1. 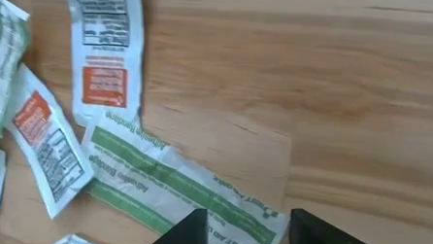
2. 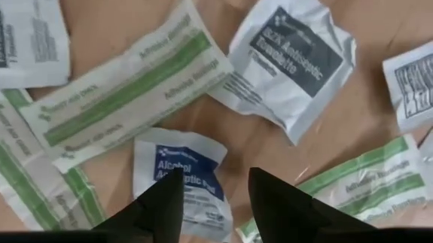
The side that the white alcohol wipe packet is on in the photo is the right.
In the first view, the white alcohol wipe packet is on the left.
